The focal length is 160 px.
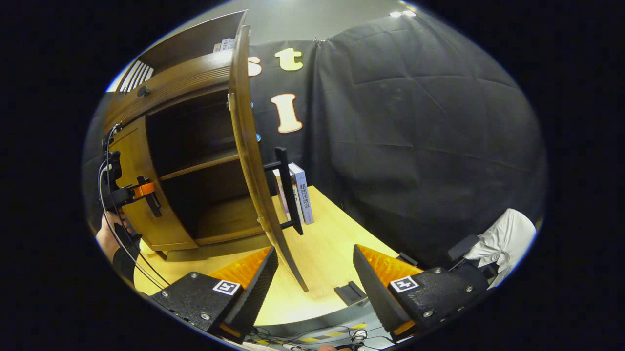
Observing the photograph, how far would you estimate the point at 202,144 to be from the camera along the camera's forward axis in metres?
0.521

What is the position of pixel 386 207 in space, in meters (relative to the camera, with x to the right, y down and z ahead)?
(0.374, 0.166, 0.728)

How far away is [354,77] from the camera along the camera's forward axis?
0.631 metres

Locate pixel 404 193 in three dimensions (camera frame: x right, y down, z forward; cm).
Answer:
(42.0, 7.3, 63.7)

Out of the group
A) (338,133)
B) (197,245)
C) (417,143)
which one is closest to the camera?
(197,245)

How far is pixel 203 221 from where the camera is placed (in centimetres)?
50.0

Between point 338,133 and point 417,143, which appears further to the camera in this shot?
point 338,133

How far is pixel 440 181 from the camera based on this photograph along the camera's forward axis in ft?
1.575

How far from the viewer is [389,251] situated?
0.416 m

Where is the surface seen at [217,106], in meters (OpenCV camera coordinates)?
(-0.395, -0.339, 0.482)

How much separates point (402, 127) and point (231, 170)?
77.2 centimetres

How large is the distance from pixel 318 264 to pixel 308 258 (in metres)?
0.043

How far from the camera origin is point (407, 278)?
0.203 ft

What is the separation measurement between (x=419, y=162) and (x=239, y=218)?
29.64 inches

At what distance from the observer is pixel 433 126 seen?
1.438 feet

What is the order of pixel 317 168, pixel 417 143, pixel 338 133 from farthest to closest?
pixel 317 168 > pixel 338 133 > pixel 417 143

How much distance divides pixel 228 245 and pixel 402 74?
1.090 meters

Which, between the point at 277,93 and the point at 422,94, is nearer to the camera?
the point at 422,94

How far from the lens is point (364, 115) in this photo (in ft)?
2.207

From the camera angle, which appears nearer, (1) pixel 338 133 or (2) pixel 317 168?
(1) pixel 338 133

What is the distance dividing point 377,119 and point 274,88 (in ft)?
2.204

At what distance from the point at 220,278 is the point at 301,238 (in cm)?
51.3

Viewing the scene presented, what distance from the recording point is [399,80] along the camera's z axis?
1.529 feet
